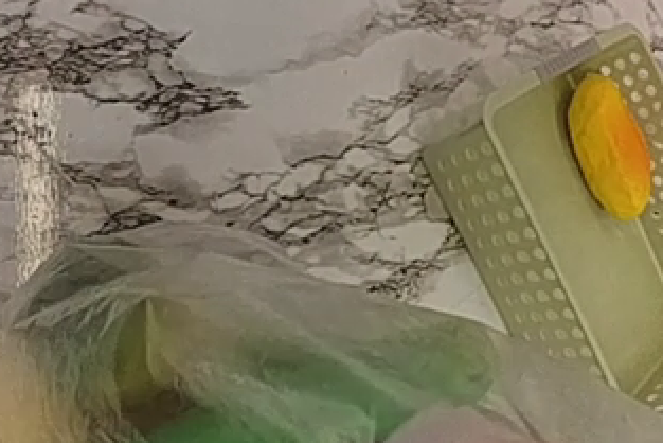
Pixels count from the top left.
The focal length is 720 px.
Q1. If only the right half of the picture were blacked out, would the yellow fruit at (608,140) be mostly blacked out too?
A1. Yes

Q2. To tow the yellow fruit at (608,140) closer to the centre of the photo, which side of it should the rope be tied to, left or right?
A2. Left

